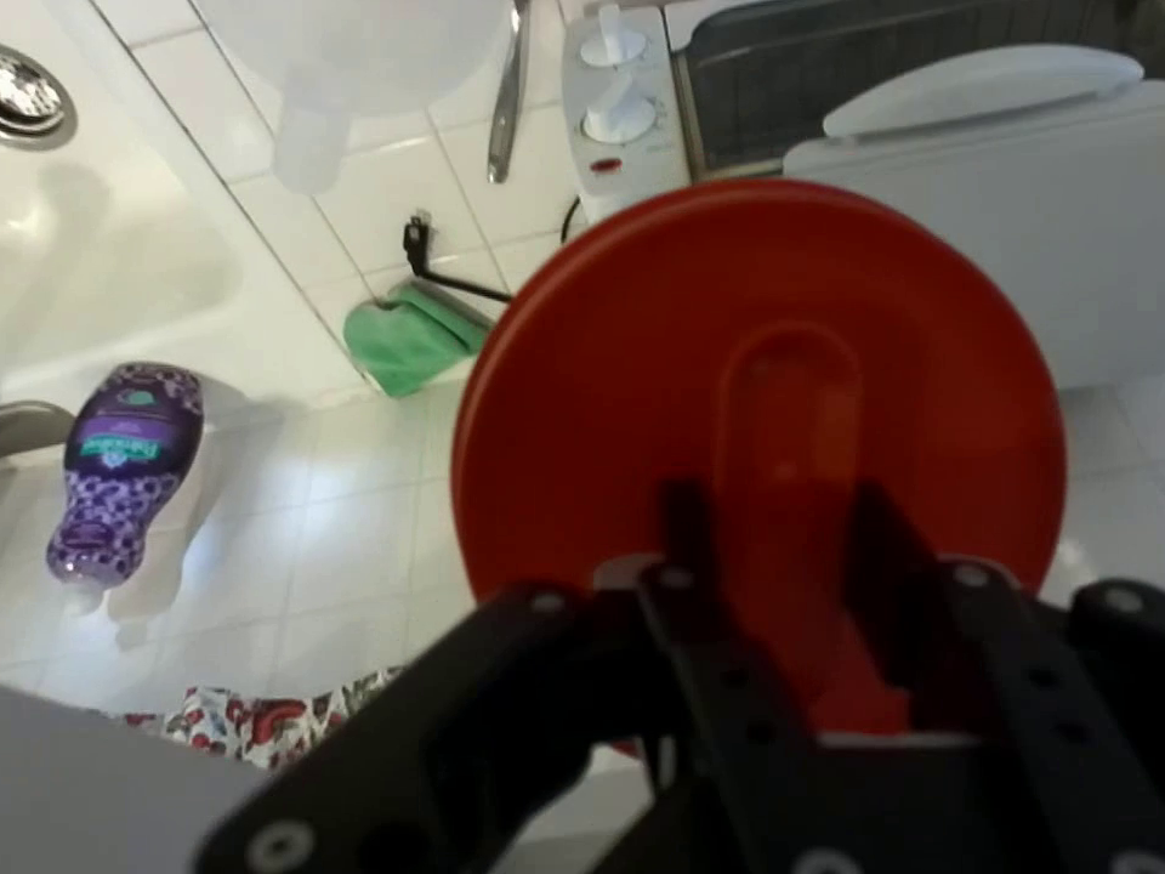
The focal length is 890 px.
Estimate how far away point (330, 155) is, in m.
0.42
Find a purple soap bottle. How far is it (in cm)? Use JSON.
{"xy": [129, 474], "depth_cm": 74.0}
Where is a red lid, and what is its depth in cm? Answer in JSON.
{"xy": [613, 365], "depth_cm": 15.3}
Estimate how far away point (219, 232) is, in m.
0.71
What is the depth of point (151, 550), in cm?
79.4
